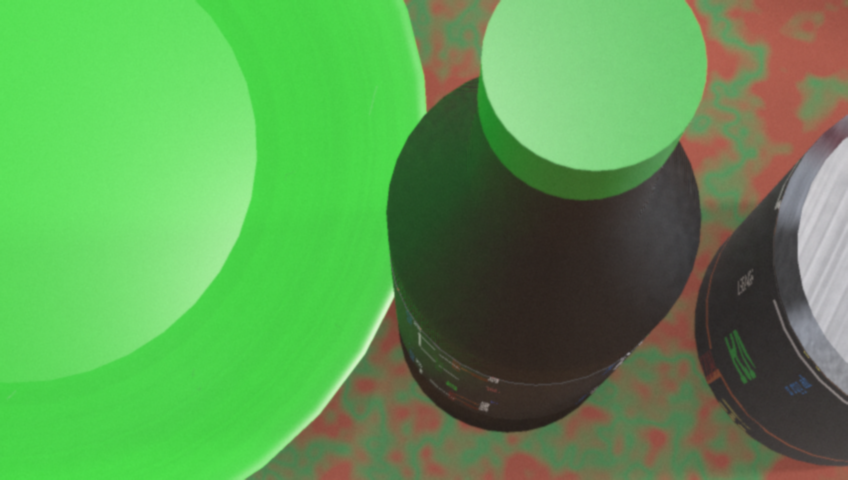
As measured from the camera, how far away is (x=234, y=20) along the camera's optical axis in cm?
45.0

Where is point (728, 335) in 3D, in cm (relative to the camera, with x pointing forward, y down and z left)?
(38.8, 2.3, -7.4)

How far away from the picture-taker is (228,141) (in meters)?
0.44

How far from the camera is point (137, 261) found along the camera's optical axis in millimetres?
437

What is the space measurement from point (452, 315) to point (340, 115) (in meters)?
0.16

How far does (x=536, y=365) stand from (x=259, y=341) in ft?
0.47

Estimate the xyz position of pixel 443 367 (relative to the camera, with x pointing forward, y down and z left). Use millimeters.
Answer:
(344, 28, -4)

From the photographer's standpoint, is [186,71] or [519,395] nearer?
[519,395]

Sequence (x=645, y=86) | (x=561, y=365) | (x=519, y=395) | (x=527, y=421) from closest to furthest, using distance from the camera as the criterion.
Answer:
(x=645, y=86), (x=561, y=365), (x=519, y=395), (x=527, y=421)

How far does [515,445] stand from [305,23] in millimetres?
130

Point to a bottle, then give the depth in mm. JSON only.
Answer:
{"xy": [548, 208], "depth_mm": 235}

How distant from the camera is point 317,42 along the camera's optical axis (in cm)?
44.1

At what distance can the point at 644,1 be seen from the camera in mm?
213

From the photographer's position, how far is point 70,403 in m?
0.43

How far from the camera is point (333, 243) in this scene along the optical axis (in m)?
0.43

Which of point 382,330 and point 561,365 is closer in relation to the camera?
point 561,365

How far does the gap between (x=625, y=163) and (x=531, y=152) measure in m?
0.01

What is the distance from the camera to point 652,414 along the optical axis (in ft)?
1.42
